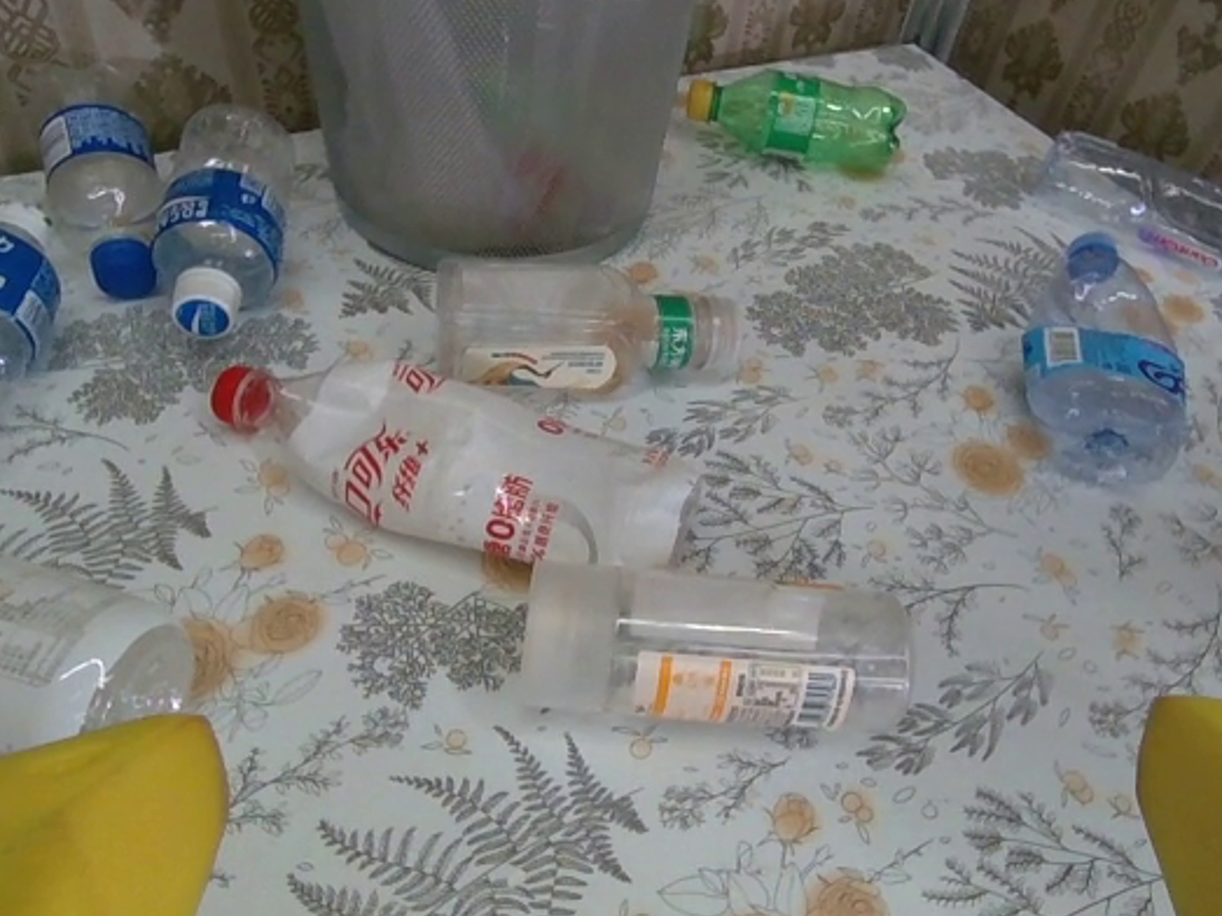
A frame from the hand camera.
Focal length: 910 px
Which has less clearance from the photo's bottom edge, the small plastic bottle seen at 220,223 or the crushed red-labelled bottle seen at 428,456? the crushed red-labelled bottle
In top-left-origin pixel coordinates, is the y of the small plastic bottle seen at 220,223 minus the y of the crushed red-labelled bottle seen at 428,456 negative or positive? negative
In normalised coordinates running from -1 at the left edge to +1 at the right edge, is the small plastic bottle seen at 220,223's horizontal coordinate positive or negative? negative
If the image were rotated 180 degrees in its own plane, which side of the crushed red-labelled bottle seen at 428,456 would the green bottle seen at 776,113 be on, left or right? left
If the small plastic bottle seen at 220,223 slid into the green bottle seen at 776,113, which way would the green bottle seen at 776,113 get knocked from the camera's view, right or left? right
